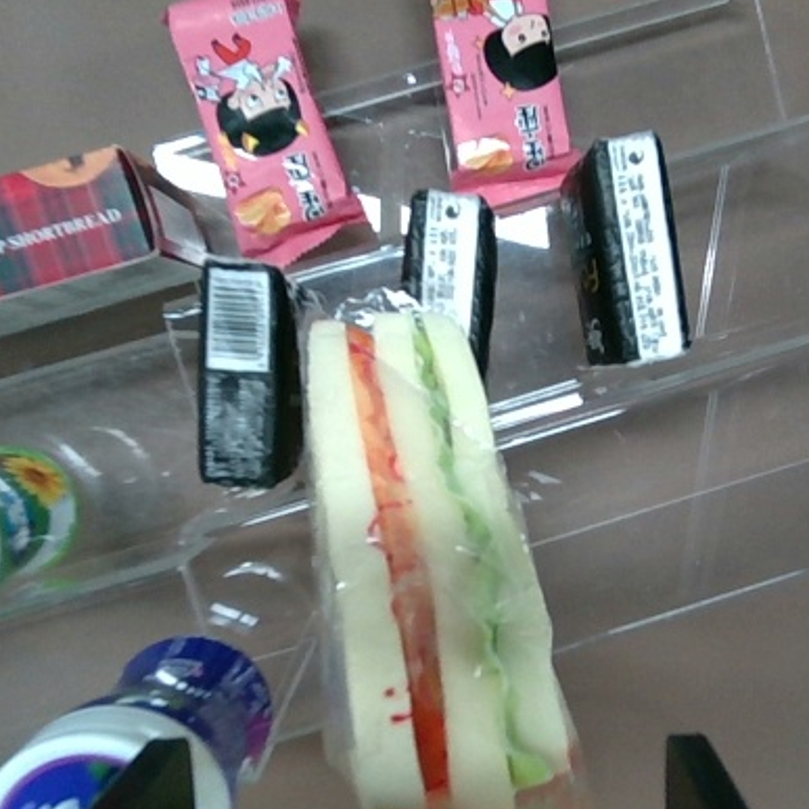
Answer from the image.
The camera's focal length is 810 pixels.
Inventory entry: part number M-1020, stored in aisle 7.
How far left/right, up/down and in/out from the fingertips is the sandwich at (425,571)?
left by 0.5 centimetres, then up by 2.4 centimetres, then forward by 4.0 centimetres

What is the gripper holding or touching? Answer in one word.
Nothing

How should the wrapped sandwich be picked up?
Grip it gently by its sides so that the soft bread and filling aren't squashed.

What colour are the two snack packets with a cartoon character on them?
The two snack packets are pink.

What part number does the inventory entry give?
The part number given is M-1020.

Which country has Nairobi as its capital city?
Kenya

